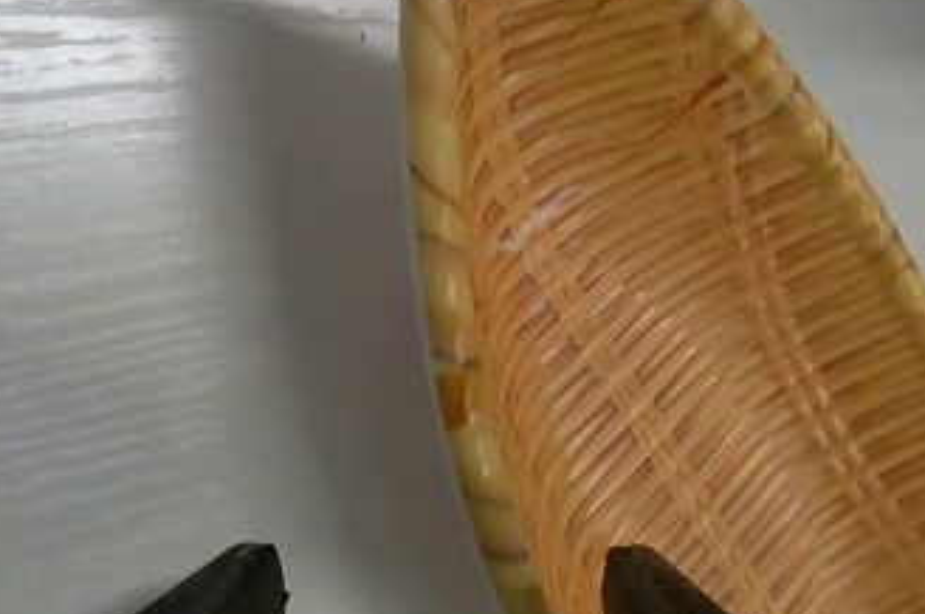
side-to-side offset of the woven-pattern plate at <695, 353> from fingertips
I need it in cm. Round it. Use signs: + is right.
4
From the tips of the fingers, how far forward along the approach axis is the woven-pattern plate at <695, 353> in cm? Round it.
5
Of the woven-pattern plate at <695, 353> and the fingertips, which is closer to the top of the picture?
the woven-pattern plate at <695, 353>
